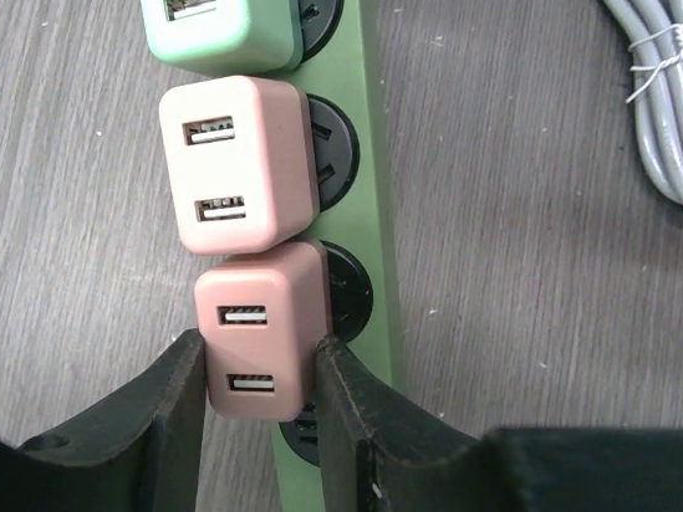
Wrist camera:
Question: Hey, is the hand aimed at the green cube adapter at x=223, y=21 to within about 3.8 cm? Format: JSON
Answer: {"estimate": false}

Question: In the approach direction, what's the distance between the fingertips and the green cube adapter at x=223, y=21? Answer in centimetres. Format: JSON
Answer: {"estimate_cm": 4.0}

